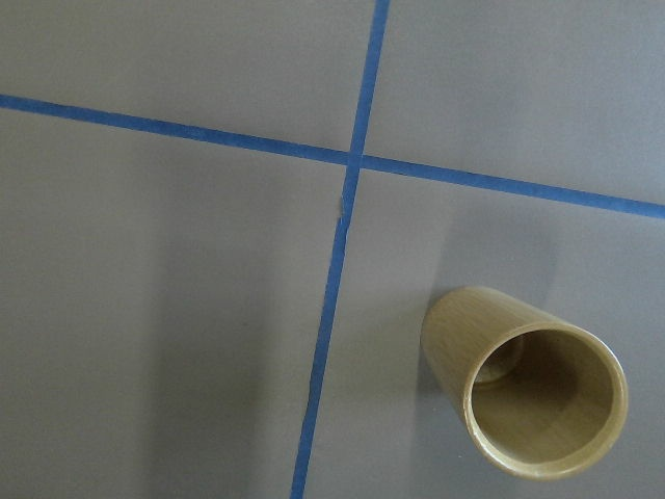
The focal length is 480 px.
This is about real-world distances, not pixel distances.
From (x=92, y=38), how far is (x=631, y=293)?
1.480 feet

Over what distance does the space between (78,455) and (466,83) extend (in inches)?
16.49

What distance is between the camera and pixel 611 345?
37.1 cm

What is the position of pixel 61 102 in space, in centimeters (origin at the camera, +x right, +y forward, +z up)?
(-20.6, 36.3, 11.0)

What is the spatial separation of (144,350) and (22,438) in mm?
124

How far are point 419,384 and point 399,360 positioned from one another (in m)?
0.025

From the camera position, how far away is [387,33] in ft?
1.167

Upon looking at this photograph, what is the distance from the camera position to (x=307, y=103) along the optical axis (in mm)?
361

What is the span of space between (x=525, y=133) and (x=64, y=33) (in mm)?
353

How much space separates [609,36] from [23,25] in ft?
1.433

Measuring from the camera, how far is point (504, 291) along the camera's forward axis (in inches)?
14.53

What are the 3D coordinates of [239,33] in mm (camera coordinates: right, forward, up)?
(-70, 357, 159)

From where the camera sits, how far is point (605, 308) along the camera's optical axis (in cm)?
36.9

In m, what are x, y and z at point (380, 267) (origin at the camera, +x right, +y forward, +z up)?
(0.036, 0.369, -0.015)

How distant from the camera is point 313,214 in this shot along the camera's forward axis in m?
0.367

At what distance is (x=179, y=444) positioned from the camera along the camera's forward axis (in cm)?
38.1

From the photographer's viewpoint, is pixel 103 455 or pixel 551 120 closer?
pixel 551 120

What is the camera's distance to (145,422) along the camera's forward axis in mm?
380

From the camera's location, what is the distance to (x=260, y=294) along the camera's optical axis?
37.2 cm
